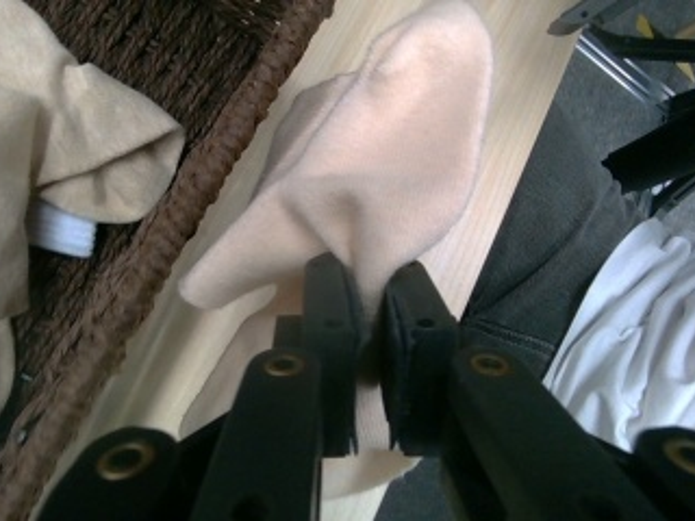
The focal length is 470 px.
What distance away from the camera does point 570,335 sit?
1.215ft

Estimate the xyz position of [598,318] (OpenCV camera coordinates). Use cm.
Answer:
(19.2, 4.4, 37.5)

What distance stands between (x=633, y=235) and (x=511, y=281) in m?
0.11

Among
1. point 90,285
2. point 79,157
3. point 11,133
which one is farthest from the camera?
point 90,285

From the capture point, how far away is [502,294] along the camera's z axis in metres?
0.40

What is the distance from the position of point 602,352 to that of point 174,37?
347 millimetres

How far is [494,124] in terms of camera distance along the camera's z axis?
0.967 ft

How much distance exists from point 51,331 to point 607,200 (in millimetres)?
404

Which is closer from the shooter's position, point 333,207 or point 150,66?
point 333,207

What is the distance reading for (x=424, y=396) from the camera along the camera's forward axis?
0.08m

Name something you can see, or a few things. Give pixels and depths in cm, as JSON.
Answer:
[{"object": "sock", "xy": [376, 163], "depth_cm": 9.4}]

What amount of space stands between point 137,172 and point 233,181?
4.9 centimetres

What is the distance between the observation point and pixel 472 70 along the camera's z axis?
93mm

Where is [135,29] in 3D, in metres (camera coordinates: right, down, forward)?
(-0.097, -0.106, 0.209)

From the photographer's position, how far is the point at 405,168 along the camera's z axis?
9.5 centimetres

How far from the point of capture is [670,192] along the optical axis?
48.96 inches

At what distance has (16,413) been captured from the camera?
18.0cm
